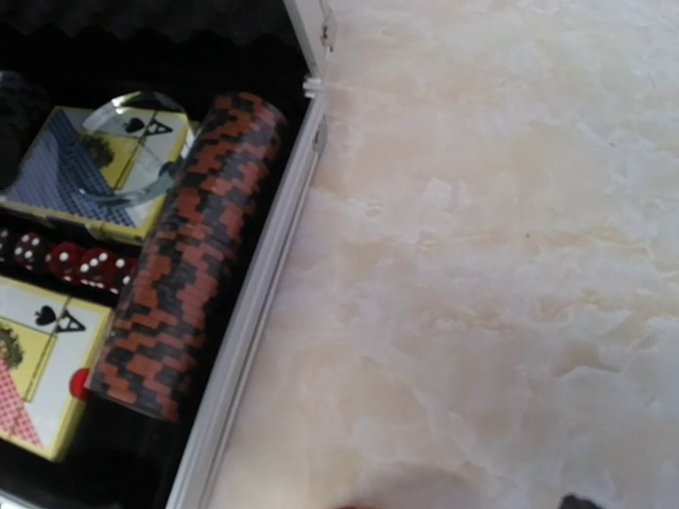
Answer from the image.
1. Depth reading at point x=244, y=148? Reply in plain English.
The scene depth at point x=244, y=148 is 8.6 in.
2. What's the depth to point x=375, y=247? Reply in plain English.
Along the camera's viewing axis, point x=375, y=247 is 9.5 in out.
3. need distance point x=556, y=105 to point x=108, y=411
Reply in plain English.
Going straight from point x=556, y=105 to point x=108, y=411 covers 10.2 in.
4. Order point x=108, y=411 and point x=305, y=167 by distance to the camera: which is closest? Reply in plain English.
When point x=108, y=411 and point x=305, y=167 are compared by distance to the camera, the closer is point x=108, y=411.
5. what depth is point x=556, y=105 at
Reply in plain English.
The depth of point x=556, y=105 is 10.6 in.
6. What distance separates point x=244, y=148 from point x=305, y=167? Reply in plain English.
A string stretched from point x=244, y=148 to point x=305, y=167 would measure 1.2 in.
